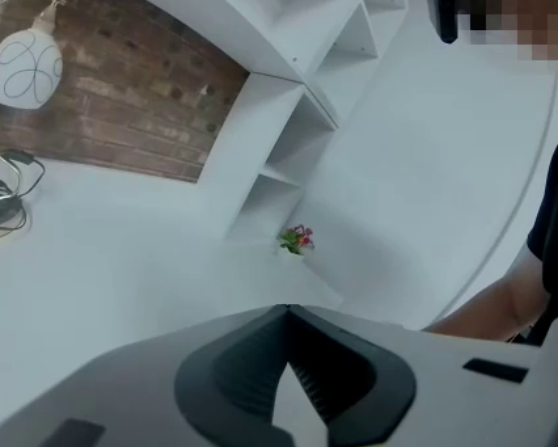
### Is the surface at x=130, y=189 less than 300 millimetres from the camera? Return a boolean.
False

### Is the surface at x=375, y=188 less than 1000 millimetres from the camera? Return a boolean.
True

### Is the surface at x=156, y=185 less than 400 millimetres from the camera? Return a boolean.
False

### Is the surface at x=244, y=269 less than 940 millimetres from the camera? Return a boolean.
True

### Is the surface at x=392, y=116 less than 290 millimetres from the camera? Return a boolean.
False

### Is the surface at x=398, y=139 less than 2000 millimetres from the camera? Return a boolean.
True

